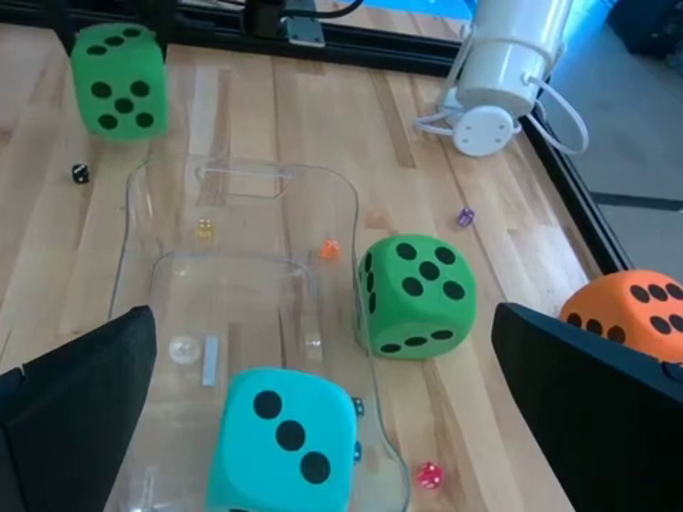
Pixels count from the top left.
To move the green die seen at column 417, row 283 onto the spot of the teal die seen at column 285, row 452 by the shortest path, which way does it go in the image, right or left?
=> left
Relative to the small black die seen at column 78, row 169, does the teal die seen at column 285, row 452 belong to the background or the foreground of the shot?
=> the foreground
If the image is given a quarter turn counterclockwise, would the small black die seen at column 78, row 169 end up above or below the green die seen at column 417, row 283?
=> below
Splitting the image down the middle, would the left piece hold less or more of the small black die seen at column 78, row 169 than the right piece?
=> more
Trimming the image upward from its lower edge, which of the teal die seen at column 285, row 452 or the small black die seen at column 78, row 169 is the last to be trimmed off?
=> the small black die
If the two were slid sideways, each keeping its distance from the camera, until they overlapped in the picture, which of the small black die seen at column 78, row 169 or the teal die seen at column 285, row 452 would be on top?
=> the teal die
